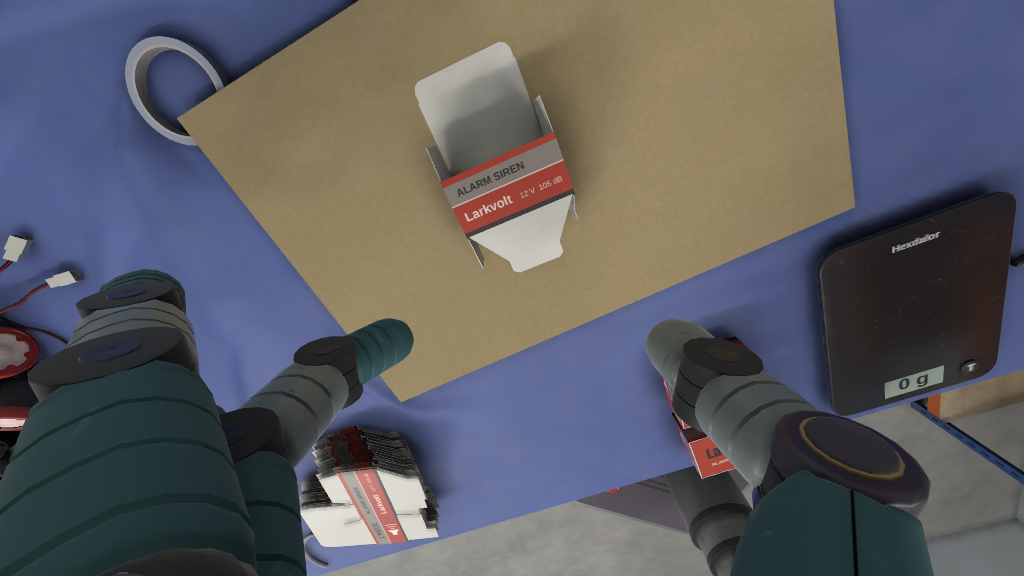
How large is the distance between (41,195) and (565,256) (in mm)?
488

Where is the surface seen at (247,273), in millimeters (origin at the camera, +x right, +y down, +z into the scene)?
(-265, -15, 367)

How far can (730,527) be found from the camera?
850 mm

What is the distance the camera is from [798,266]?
1.214 feet

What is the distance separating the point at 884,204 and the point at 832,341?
0.141 m

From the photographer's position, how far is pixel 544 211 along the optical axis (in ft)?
0.898

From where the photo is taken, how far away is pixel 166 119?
0.312 meters

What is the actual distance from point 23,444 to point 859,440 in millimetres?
195

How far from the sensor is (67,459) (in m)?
0.061

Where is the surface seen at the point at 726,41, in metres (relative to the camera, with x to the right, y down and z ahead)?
(0.168, -0.193, 0.286)

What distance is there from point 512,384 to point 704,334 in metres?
0.280

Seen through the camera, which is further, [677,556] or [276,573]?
[677,556]

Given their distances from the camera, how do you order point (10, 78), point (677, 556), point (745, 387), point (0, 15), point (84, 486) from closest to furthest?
point (84, 486) < point (745, 387) < point (0, 15) < point (10, 78) < point (677, 556)

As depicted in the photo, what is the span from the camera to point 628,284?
1.205 feet

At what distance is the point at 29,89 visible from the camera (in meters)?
0.302

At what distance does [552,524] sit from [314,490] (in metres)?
1.519

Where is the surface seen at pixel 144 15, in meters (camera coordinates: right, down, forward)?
(-0.285, -0.211, 0.283)

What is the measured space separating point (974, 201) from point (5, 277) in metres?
0.928

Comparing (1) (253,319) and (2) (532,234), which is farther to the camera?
(1) (253,319)

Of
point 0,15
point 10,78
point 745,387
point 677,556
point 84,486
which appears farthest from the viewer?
point 677,556

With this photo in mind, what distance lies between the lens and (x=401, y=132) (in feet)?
1.004

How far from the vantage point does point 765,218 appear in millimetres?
343

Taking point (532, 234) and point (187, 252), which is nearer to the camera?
point (532, 234)
